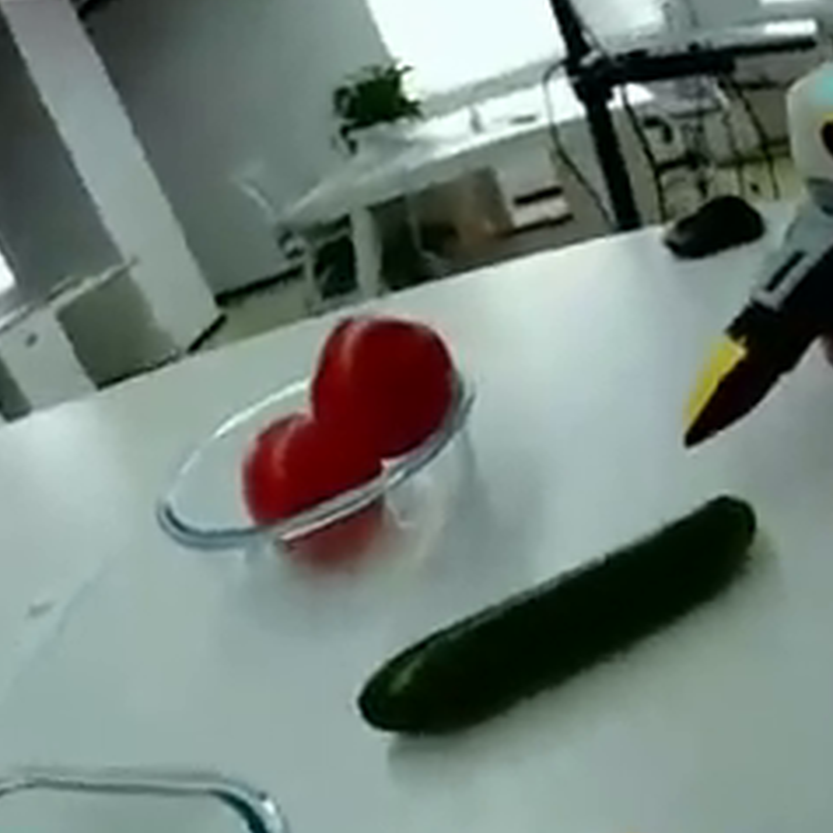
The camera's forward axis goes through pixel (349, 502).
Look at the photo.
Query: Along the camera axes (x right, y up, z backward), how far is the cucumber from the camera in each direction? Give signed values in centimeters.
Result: (6.6, -4.8, -24.5)
